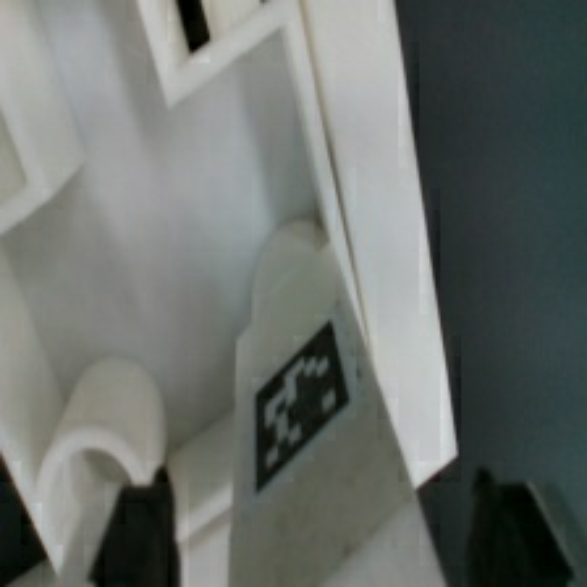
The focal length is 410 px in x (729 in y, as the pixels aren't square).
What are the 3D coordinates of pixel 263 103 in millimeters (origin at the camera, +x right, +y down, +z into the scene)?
(-11, -33, 132)

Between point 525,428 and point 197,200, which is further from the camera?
point 525,428

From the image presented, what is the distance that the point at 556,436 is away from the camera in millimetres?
175

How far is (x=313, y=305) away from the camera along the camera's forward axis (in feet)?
0.340

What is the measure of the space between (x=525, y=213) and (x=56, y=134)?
0.154 meters

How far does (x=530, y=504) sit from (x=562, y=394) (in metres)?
0.117

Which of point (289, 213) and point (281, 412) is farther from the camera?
point (289, 213)

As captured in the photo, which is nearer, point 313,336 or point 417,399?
point 313,336

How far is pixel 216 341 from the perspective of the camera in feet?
0.481

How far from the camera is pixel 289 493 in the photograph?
72mm

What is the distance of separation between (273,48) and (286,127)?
14 mm

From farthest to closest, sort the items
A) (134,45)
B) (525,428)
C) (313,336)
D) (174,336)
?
(525,428)
(174,336)
(134,45)
(313,336)

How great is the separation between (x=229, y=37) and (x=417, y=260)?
62 mm

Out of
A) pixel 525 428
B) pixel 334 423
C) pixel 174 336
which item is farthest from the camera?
pixel 525 428

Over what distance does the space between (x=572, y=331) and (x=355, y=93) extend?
11.7 centimetres

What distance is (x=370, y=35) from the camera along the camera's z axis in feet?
0.343

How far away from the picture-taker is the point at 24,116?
3.95 inches

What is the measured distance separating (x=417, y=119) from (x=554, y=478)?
0.369ft

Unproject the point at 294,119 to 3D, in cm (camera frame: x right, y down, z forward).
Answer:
(-0.1, -3.1, 13.4)

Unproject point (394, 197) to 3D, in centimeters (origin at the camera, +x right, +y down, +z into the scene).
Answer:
(2.7, -1.4, 11.4)

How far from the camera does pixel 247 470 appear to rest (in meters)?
0.082

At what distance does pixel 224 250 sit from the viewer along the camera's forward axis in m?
0.140

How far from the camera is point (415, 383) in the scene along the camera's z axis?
0.128m
